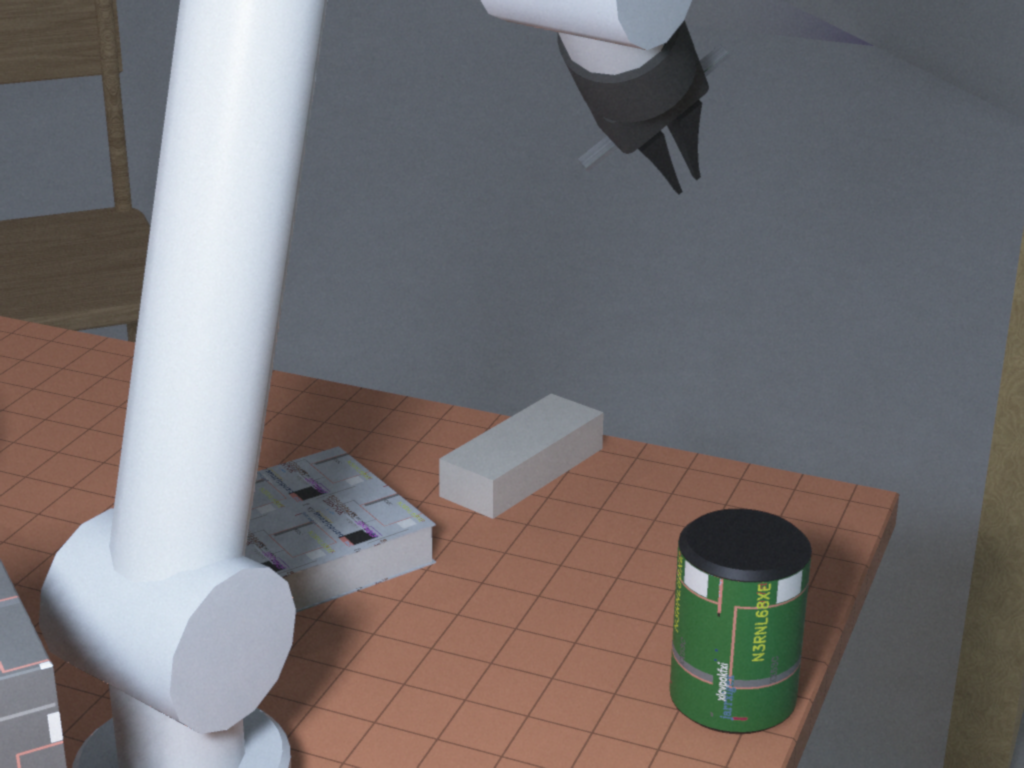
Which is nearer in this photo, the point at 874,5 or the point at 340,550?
the point at 340,550

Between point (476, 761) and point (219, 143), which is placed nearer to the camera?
point (219, 143)

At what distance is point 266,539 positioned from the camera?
44.15 inches

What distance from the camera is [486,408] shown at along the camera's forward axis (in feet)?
10.745

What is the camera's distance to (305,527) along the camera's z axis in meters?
1.135

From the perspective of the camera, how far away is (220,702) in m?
0.859

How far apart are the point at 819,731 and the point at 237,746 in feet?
5.384

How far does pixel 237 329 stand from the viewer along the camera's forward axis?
0.818 metres

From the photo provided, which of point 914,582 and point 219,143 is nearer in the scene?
point 219,143

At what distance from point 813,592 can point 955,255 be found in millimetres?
2983

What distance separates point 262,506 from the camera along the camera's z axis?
1.158 m

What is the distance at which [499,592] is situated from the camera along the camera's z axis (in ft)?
3.684

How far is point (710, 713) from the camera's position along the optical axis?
0.988m

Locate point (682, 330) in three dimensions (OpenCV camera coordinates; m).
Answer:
(0.350, -0.110, 3.592)

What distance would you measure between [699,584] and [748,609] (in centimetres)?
3.0

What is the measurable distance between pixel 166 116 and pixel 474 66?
4532mm

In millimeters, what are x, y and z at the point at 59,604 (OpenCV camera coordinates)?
(-223, 109, 863)

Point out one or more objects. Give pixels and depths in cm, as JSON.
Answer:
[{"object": "can", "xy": [739, 620], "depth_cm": 95.6}]
